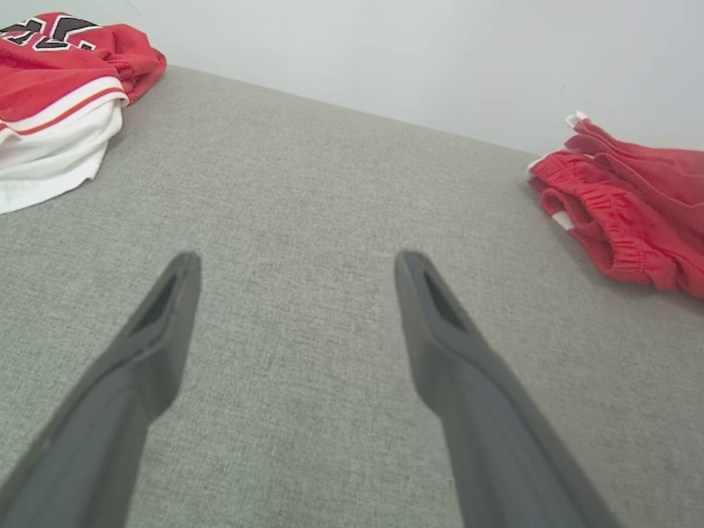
In three-dimensional space, how far apart are the spot at pixel (415,431) and the spot at pixel (668,275)?
Answer: 17.9 centimetres.
Can you tell how far the spot at pixel (227,379) is from the camera?
Answer: 19.6 centimetres.
Where along the depth axis is the spot at pixel (69,241), counting from the camera?
Answer: 22.6 centimetres.
How much distance lies between the spot at pixel (227,379) and the spot at pixel (69,241), point to point?
Answer: 11.2 centimetres.
What's the as-the-crow-flies distance from the spot at pixel (280,331) to the spot at pixel (269,23)?
Answer: 48.8 centimetres.
Please tell me the depth of the spot at pixel (668,275) as seen from the camera.
Answer: 28.2 centimetres.
